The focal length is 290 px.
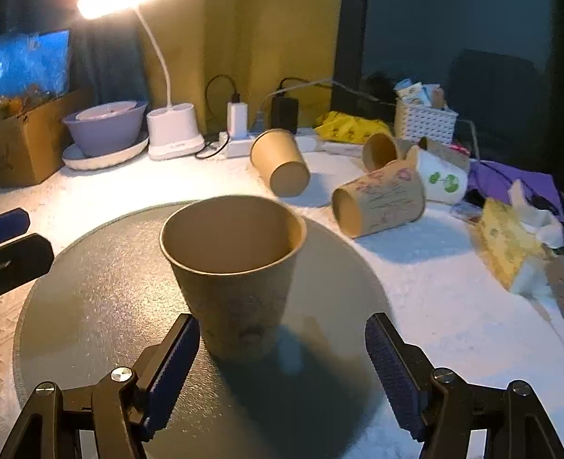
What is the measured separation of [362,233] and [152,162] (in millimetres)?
372

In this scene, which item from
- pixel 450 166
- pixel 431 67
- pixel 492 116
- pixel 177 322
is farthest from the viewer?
pixel 492 116

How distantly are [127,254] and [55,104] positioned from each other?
1.299 ft

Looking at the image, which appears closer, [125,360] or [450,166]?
[125,360]

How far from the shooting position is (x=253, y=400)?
0.489ft

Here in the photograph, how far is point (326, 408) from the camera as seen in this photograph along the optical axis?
0.15 m

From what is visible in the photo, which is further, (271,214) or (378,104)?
(378,104)

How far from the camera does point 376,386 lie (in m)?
0.16

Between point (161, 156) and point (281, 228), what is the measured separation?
0.38m

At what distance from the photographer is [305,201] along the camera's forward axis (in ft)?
1.17

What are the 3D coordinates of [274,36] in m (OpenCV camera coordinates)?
(-0.014, -0.336, 0.421)

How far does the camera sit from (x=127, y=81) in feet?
1.53

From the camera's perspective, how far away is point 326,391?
0.508ft

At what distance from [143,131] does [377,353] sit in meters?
0.56

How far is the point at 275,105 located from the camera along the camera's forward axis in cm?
48.6

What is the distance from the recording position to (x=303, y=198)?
36.2cm

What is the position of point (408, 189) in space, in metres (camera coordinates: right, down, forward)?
(0.128, -0.042, 0.273)

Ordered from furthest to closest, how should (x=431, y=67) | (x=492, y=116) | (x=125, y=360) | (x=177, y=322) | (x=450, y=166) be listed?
(x=492, y=116)
(x=431, y=67)
(x=450, y=166)
(x=125, y=360)
(x=177, y=322)

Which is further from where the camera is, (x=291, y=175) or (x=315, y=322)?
(x=291, y=175)

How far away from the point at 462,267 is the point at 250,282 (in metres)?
0.24

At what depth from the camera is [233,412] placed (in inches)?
5.57

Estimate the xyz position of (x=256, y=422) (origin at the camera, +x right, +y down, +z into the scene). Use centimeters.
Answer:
(-1.5, 10.9, 13.7)

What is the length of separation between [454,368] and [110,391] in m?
0.21
